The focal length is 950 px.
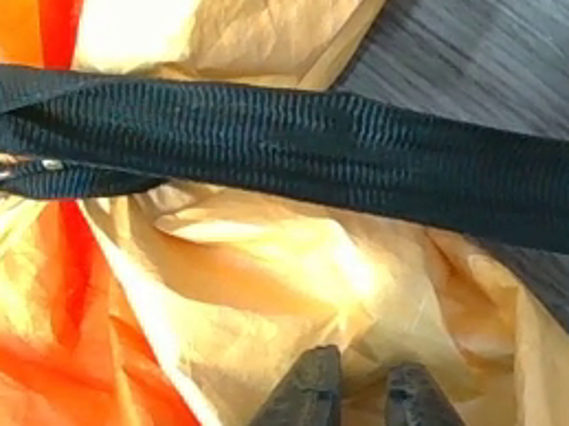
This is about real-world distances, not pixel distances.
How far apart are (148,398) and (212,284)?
2.0cm

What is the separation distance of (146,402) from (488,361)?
51 millimetres

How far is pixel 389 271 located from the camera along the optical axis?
13.6cm

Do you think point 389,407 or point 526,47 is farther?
point 526,47

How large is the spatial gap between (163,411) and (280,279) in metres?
0.03

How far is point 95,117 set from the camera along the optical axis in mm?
126

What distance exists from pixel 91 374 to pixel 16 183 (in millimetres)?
31

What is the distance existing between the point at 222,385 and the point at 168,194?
0.095 feet

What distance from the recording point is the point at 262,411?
0.11 metres

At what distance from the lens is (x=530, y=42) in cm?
15.4

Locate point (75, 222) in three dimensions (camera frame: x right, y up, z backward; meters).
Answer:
(-0.031, -0.002, -0.149)

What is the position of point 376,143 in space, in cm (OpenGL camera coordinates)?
(1.2, 0.9, -12.4)

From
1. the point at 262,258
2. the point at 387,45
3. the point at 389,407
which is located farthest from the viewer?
the point at 387,45

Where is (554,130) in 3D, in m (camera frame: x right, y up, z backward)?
(0.045, 0.013, -0.153)

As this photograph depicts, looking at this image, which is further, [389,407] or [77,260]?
[77,260]

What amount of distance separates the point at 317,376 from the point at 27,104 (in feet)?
0.17

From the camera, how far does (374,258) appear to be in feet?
0.45

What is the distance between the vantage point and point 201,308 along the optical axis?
0.14 meters

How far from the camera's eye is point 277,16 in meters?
0.13

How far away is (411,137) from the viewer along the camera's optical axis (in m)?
0.12

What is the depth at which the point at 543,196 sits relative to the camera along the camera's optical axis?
127 millimetres

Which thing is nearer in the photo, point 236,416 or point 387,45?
point 236,416

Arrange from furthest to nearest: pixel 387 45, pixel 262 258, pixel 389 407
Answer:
1. pixel 387 45
2. pixel 262 258
3. pixel 389 407
